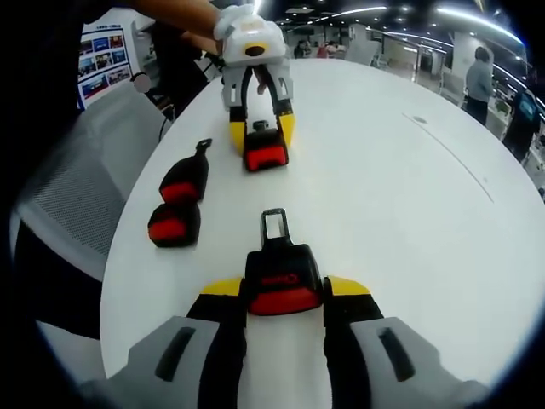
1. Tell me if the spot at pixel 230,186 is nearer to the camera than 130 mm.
Nope.
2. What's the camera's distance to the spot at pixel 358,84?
501 mm, roughly.
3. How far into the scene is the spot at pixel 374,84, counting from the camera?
516 mm, roughly.
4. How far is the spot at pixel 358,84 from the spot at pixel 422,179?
520 mm or so.
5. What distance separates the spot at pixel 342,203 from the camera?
Roughly 170 mm from the viewpoint.
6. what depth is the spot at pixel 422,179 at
It's roughly 177 mm from the lens.
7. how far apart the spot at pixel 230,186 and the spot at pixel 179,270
It's about 111 mm.
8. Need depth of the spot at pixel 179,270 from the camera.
That's 139 mm.
